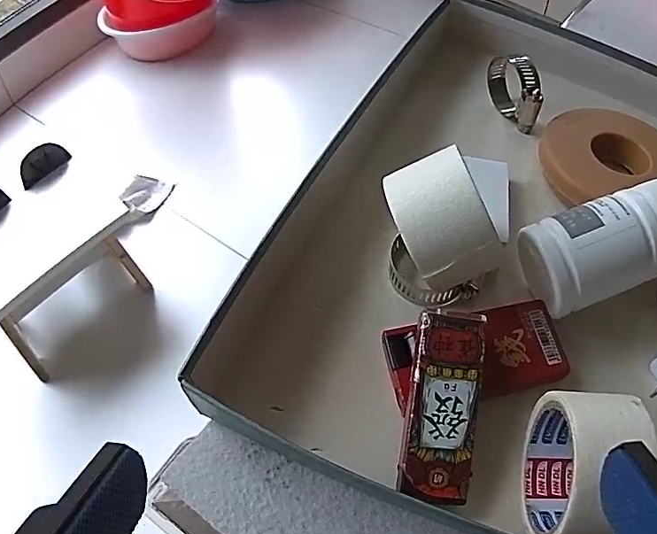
Depth reading at the small white stool at pixel 47,259?
About 68.0 cm from the camera.
distance camera the hose clamp at pixel 515,83
About 27.8 cm from the camera.
How far does the camera sit from the surface at 179,124?
That's 110.7 cm.
Is the surface at 514,482 further away from the camera than the surface at 409,290?
Nope.
Quick one: depth of the surface at 14,136?
112.3 cm or so.
